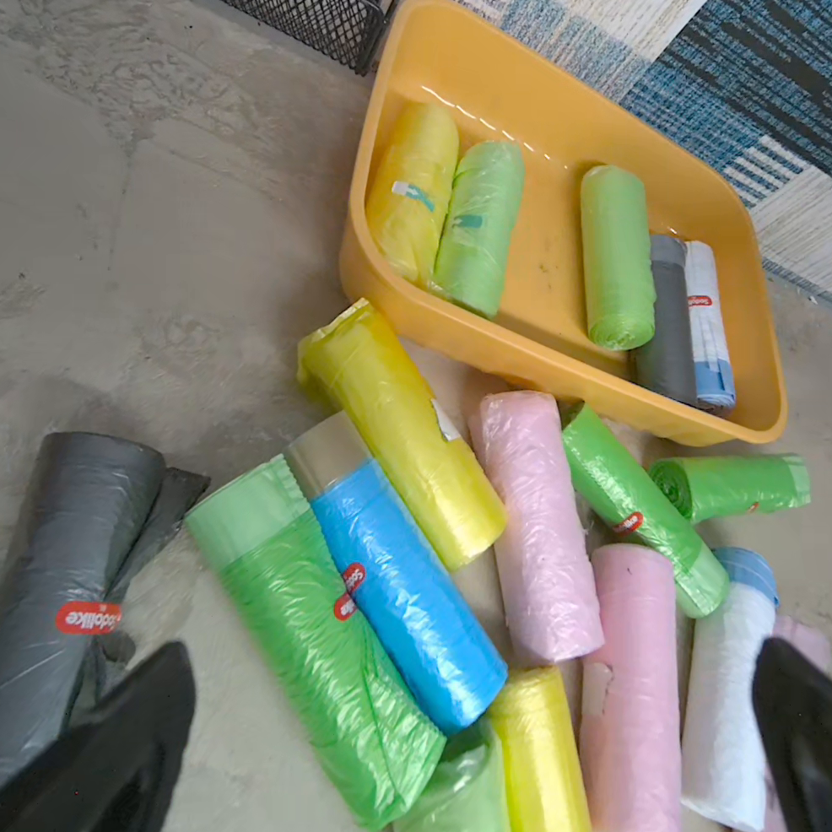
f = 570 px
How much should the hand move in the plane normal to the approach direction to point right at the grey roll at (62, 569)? Left 14.7 cm, then down 7.1 cm
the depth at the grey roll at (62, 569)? 20.1 cm
